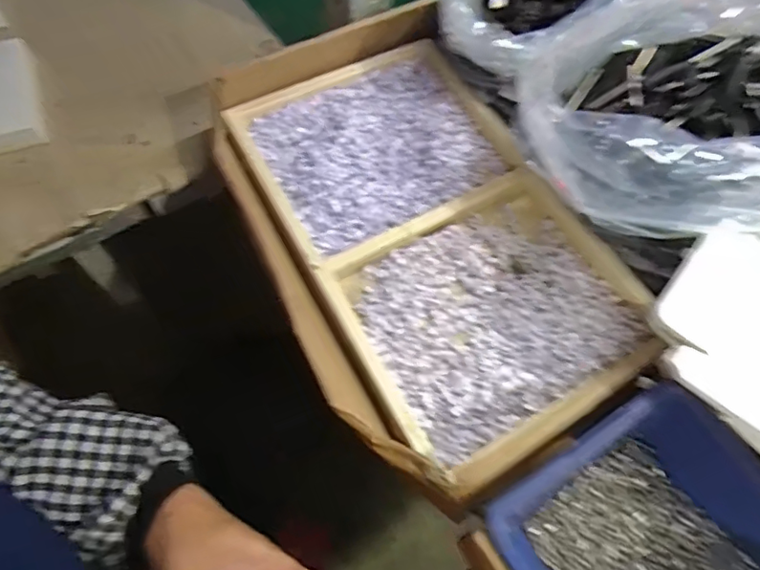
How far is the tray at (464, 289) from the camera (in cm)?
40.2
